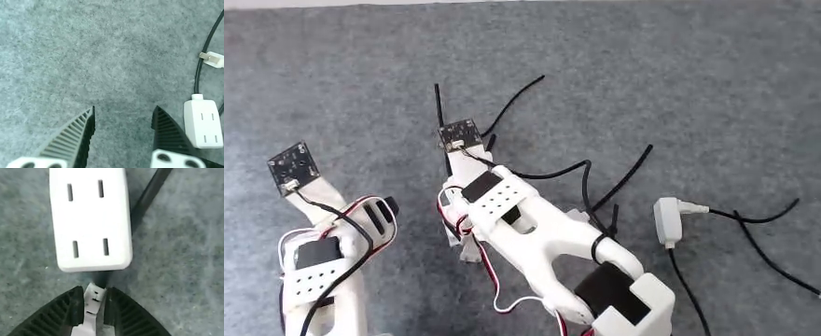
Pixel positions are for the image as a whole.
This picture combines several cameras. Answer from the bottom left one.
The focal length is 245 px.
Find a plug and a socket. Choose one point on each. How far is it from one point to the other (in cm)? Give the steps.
Plug: pixel (82, 334), depth ≈ 12.6 cm
Socket: pixel (90, 206), depth ≈ 9.5 cm
Difference across the image ≈ 6.0 cm
Depth difference = 12.6 − 9.5 = 3.1 cm
Total distance = √(difference across the image² + depth difference²) = √(6.0² + 3.1²) = 6.8 cm
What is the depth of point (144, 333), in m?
0.095
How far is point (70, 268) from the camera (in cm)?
10.0
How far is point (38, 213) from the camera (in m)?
0.120
